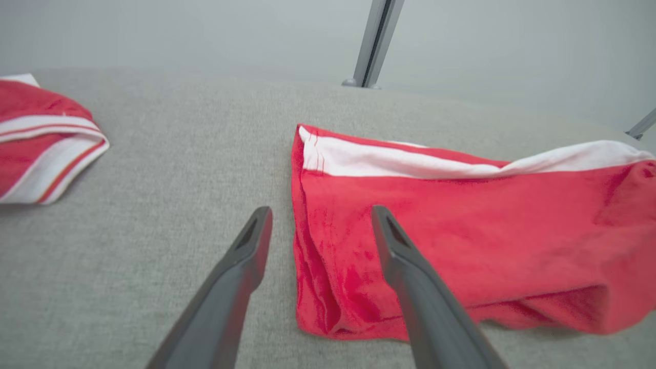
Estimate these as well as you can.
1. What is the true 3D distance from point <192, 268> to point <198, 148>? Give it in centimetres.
10.6
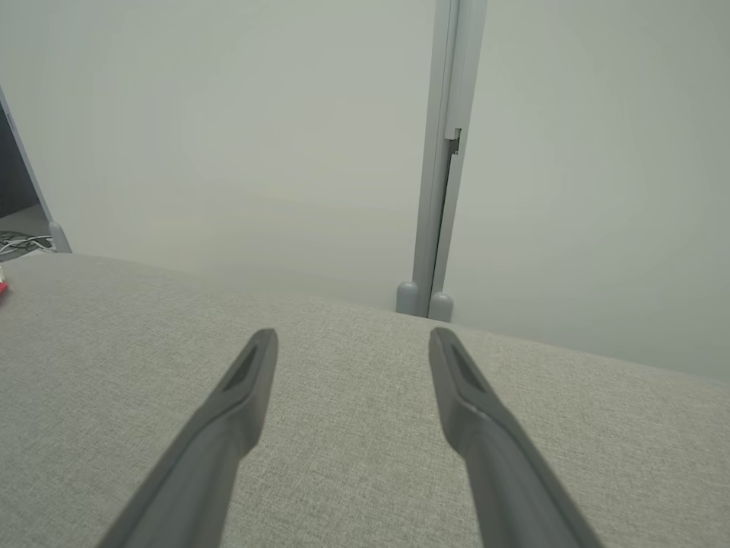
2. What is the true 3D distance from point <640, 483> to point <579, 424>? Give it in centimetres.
4.8
